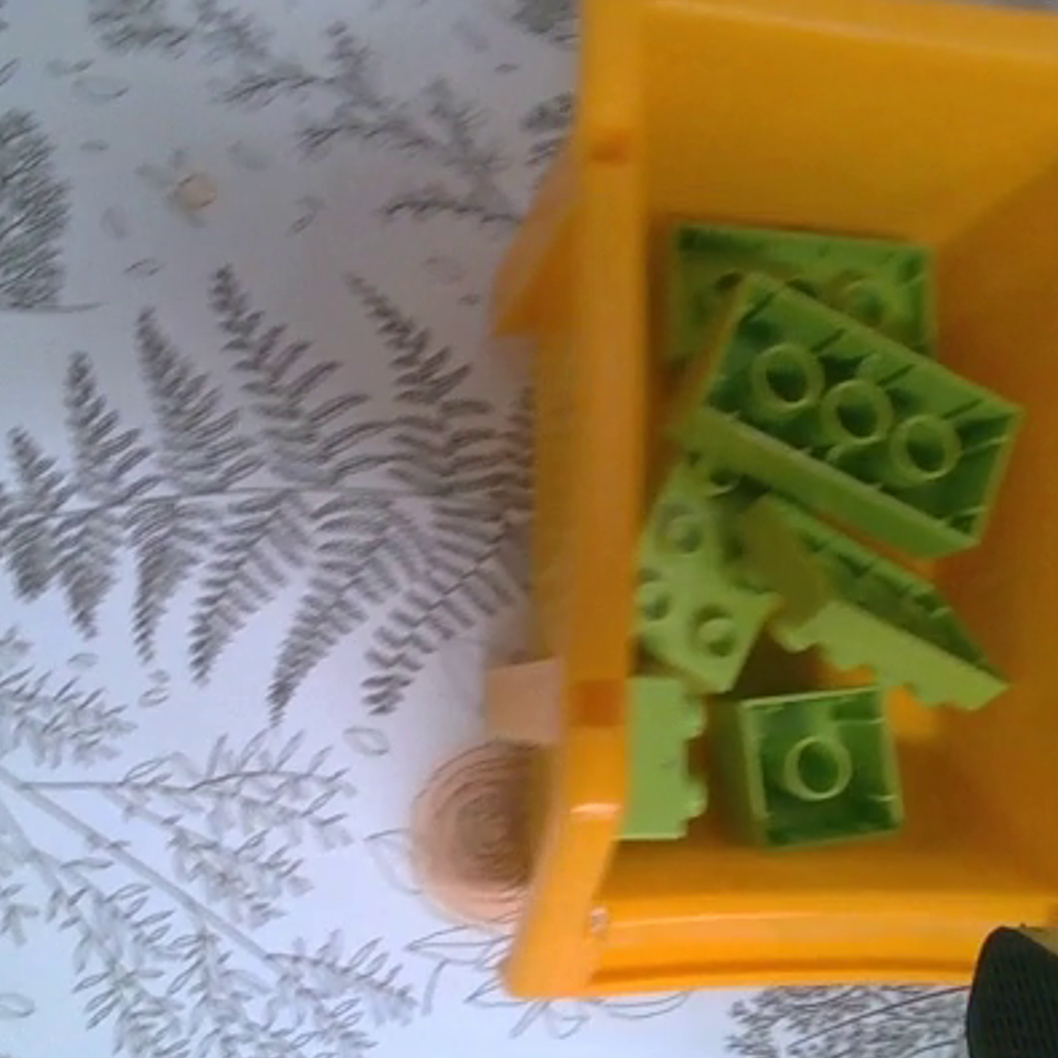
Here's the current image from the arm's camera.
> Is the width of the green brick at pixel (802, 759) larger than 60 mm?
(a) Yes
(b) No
b
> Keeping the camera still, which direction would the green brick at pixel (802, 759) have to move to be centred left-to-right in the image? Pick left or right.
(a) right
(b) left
b
